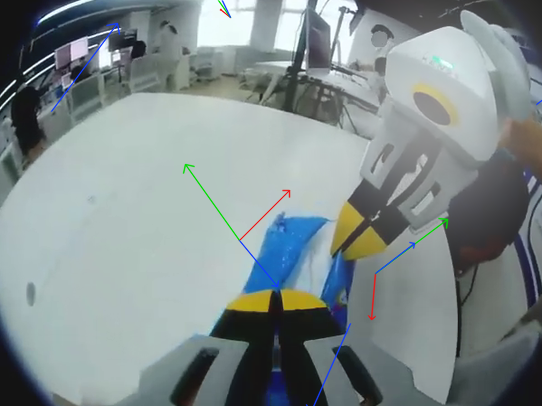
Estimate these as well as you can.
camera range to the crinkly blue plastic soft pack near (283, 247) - 15.6 cm
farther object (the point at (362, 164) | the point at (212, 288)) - the point at (212, 288)
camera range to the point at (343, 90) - 46.1 cm
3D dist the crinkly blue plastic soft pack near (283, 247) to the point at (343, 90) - 51.8 cm
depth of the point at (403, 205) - 10.6 cm
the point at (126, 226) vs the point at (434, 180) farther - the point at (126, 226)
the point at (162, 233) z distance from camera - 19.6 cm
